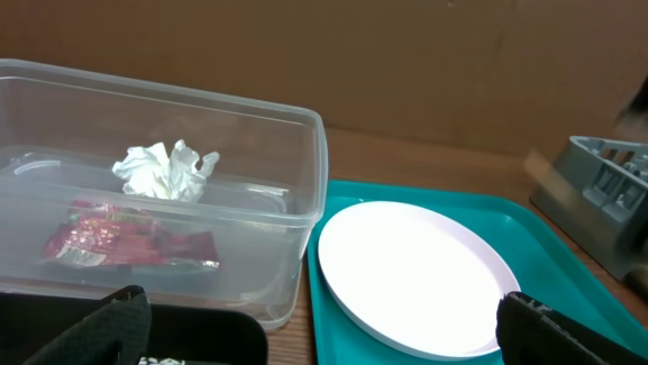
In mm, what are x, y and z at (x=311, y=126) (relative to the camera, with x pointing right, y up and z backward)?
(-12, 56, -363)

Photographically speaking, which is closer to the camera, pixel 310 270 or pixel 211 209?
pixel 211 209

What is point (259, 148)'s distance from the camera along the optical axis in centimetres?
39.1

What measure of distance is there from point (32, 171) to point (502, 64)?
0.643 metres

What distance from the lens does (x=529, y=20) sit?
1.789 ft

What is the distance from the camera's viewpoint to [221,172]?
0.408 meters

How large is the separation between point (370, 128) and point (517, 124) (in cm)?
26.1

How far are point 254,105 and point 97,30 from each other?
0.341 m

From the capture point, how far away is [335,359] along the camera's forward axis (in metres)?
0.260

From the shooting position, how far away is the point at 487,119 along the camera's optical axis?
2.057 feet

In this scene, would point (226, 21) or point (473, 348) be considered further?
point (226, 21)

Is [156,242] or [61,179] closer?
[156,242]

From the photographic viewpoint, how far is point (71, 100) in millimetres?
359

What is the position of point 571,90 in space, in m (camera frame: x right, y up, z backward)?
(0.418, 0.156, -0.607)

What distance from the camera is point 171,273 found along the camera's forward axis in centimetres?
26.6

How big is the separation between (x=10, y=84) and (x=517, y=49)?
25.68 inches

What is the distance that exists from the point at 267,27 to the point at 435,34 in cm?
25.2

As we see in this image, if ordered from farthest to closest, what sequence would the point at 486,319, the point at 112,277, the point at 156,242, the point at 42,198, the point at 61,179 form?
the point at 61,179 > the point at 486,319 > the point at 112,277 > the point at 156,242 > the point at 42,198

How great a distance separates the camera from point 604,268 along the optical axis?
412 millimetres

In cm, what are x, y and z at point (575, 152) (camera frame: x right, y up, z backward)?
(32.0, 3.9, -45.7)

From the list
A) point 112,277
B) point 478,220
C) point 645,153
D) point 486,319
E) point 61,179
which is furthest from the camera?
point 645,153

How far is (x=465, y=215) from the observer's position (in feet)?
1.491

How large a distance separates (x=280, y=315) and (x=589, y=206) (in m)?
0.387
